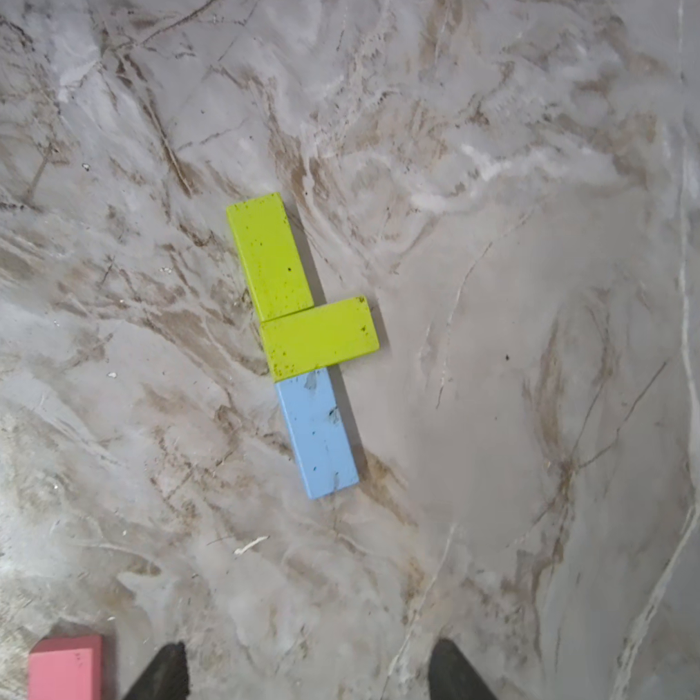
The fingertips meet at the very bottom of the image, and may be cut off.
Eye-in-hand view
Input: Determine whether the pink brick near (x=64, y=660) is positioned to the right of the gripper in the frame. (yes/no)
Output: No
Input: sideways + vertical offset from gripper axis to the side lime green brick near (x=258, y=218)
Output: Left 30 millimeters; up 60 millimeters
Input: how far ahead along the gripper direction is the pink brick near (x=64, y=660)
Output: 82 millimeters
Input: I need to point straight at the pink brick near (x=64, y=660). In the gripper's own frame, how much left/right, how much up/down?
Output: Left 117 millimeters; down 111 millimeters
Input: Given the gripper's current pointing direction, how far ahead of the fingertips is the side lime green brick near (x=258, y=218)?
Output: 196 millimeters
